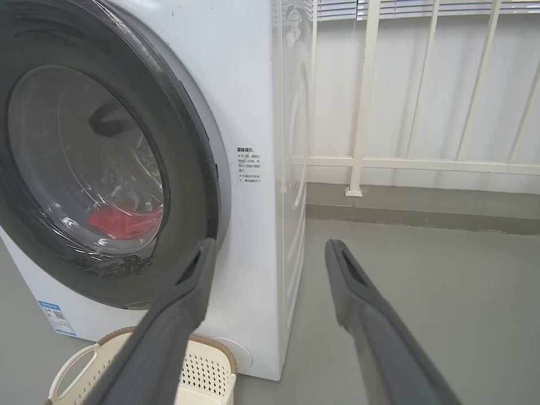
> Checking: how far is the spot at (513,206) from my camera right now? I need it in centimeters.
Around 103.8 centimeters
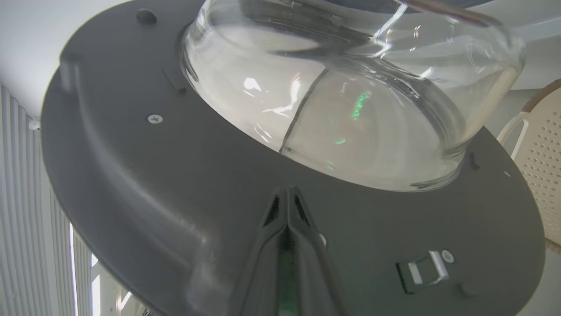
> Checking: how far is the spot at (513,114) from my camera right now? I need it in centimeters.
Around 47.0 centimeters
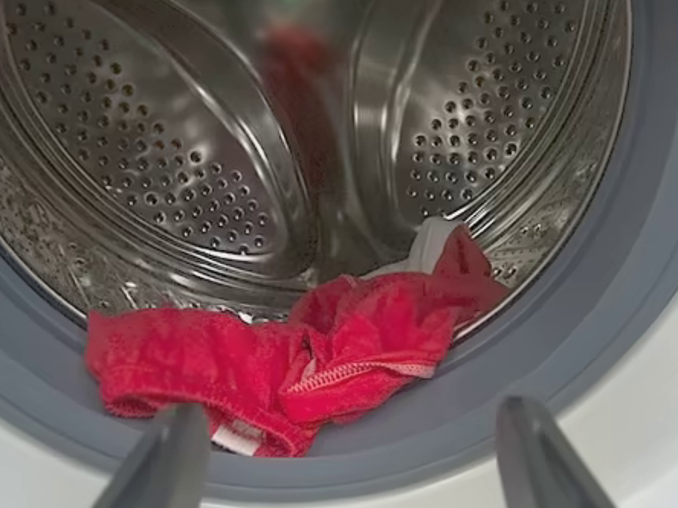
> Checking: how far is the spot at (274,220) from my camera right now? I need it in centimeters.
Around 64.9 centimeters
